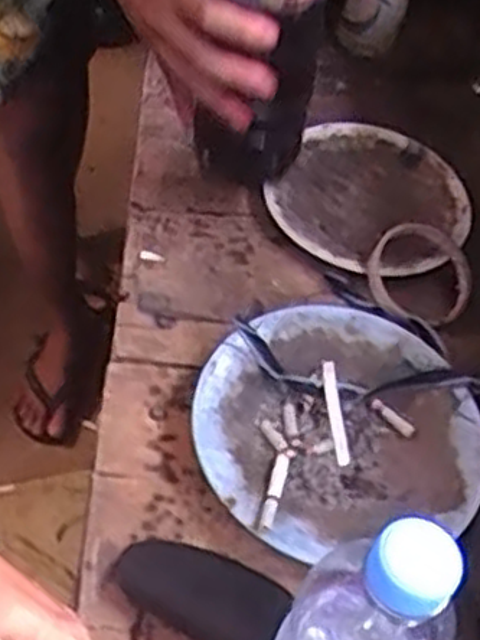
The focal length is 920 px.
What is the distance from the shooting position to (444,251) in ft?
2.355

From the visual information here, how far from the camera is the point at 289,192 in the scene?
751mm

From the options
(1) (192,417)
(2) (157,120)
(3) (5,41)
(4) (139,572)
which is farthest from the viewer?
(3) (5,41)

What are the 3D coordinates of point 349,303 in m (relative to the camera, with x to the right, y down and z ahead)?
(0.082, -0.013, 0.701)

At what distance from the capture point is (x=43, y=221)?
1490mm

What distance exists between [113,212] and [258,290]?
112.7 cm

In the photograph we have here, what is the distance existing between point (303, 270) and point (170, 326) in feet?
0.398

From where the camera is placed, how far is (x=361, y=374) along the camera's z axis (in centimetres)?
66.0

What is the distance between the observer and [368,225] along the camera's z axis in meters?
0.759

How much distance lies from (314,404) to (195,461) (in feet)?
0.309

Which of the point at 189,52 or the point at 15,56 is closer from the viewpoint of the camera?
the point at 189,52

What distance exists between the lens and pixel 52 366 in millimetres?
1529

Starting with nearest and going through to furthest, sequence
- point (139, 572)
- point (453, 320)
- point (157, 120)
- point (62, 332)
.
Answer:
point (139, 572), point (453, 320), point (157, 120), point (62, 332)

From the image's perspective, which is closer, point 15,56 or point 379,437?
point 379,437

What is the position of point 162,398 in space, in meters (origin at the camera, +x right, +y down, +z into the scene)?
(-0.054, 0.055, 0.639)

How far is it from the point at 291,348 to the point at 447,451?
0.126m

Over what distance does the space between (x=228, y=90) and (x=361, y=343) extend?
204 millimetres

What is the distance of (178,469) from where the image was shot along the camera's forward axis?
0.612 m

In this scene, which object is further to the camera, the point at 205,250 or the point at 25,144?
the point at 25,144

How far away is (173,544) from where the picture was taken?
22.83 inches

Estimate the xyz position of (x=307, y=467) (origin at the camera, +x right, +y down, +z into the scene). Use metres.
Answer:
(0.044, 0.098, 0.618)

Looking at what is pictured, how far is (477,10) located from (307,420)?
1.798 feet

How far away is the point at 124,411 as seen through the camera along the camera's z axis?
628 millimetres
